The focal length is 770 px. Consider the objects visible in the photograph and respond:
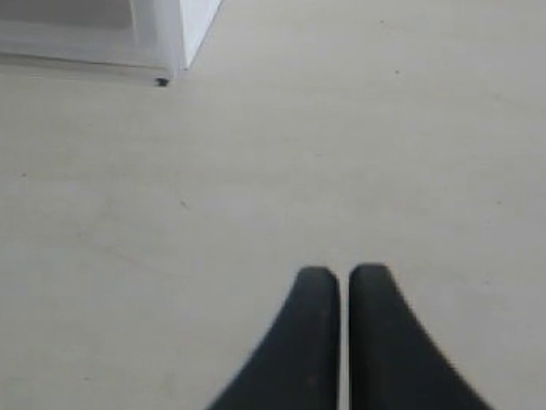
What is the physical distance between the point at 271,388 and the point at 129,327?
274 millimetres

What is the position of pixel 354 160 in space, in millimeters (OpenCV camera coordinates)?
(45, -25, 428)

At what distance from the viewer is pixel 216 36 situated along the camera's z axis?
0.533 meters

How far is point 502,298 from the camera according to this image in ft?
1.153

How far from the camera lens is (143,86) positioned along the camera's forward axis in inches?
19.23

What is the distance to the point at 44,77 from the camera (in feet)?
1.633

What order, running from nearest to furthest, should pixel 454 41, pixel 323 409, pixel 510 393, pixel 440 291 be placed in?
pixel 323 409, pixel 510 393, pixel 440 291, pixel 454 41

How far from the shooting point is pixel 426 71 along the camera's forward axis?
19.52 inches

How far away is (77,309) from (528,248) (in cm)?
21.1

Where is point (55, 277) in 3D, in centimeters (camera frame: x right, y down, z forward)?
(-9.8, 3.2, 37.2)

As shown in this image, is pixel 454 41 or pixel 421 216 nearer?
pixel 421 216

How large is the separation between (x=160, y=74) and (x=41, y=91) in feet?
0.233

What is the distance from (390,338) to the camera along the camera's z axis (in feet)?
0.306

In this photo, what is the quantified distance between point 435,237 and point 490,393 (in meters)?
0.089

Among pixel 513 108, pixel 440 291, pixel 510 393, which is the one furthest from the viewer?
pixel 513 108

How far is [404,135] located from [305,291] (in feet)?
1.138

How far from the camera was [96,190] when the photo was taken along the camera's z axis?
41.7 centimetres

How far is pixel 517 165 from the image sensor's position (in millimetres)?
421

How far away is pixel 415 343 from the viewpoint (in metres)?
0.092

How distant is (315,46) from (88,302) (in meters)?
0.247

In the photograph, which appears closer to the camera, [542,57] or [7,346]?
[7,346]

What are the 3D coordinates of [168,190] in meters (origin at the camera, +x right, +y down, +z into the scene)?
(-0.055, -0.008, 0.415)

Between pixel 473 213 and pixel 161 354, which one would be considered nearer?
pixel 161 354
